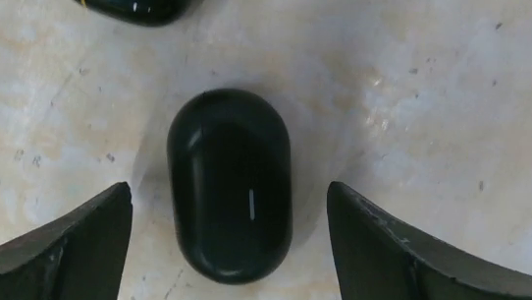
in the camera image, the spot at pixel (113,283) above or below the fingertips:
below
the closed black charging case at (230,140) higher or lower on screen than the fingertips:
higher
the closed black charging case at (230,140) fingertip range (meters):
0.03
